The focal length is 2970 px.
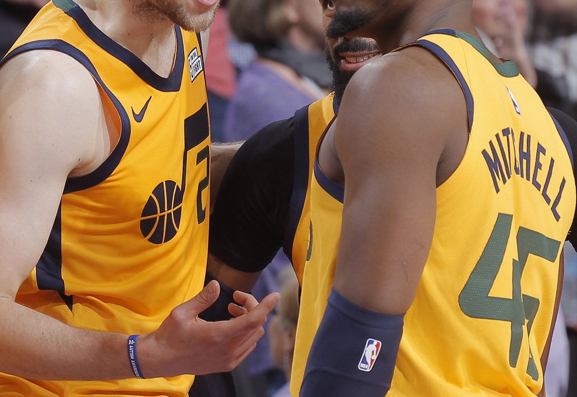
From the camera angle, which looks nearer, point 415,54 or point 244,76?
point 415,54

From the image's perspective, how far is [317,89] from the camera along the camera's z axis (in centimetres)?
1190

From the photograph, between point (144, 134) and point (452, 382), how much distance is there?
1245 millimetres

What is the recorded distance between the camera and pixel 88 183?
19.9ft

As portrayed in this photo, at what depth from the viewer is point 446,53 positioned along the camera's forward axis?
5093 mm

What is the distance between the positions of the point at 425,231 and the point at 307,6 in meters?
7.17

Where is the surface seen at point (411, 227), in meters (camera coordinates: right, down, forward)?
(0.20, 0.05, 4.82)

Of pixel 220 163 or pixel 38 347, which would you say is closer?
pixel 38 347

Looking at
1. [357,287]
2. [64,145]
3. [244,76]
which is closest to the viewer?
[357,287]

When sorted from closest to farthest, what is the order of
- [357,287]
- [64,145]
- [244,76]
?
[357,287] → [64,145] → [244,76]

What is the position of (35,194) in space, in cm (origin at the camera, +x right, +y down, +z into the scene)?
(-49, -1, 577)

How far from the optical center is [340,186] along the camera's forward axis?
17.5 feet

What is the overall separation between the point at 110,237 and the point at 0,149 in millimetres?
407

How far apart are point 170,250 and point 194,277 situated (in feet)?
0.53

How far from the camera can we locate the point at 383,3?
5.53m

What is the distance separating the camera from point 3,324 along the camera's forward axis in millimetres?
5561

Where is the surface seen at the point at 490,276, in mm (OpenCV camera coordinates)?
(346, 134, 5114)

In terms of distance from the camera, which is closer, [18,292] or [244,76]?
[18,292]

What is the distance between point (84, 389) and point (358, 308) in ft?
4.39

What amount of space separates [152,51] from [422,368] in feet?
4.74

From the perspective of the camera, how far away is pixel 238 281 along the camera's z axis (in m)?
6.66

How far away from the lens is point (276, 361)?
10.1 m

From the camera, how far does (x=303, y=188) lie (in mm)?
6185
